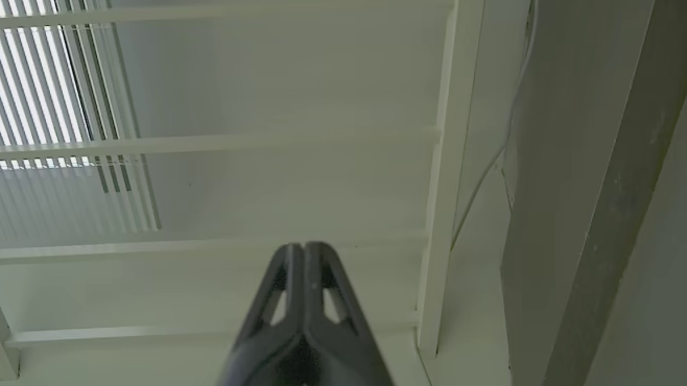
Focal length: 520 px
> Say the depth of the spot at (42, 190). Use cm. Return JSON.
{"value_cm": 94.2}
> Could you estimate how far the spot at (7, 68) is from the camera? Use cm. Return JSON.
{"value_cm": 72.8}
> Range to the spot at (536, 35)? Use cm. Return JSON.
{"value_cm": 86.2}
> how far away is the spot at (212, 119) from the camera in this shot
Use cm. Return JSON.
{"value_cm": 95.8}
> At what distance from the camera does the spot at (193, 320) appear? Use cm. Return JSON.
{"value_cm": 96.9}
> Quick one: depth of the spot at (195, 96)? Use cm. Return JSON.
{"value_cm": 93.4}
